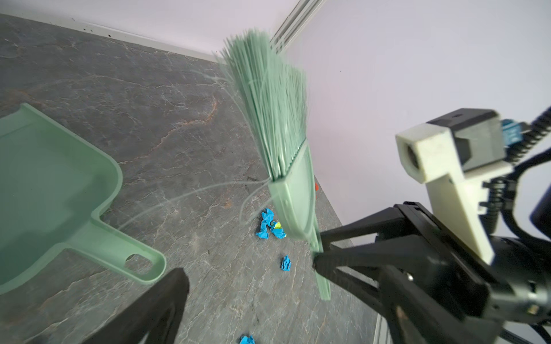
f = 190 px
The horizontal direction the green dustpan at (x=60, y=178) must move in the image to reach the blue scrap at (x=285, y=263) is right.
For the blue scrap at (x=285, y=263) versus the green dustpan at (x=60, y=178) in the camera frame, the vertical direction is down.
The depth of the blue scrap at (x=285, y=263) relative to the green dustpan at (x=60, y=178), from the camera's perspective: farther.
